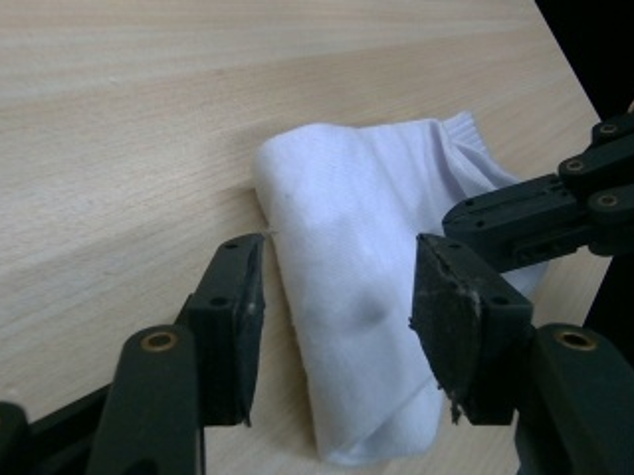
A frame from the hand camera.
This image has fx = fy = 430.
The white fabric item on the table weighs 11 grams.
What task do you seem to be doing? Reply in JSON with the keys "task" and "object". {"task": "folding or handling fabric", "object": "white cloth item"}
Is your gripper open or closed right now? It is open.
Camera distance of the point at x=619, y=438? roughly 4.6 cm
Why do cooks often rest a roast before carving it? Resting helps the meat keep more of its juices when it is cut.
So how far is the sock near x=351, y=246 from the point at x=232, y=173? roughly 4.6 cm
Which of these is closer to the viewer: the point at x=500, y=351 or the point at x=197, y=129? the point at x=500, y=351
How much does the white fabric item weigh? 11 grams.
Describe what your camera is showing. A folded white piece of fabric with a ribbed edge lies on a light wood-grain surface, with black gripper jaws in front of it and another black jointed mechanism reaching in from the right.
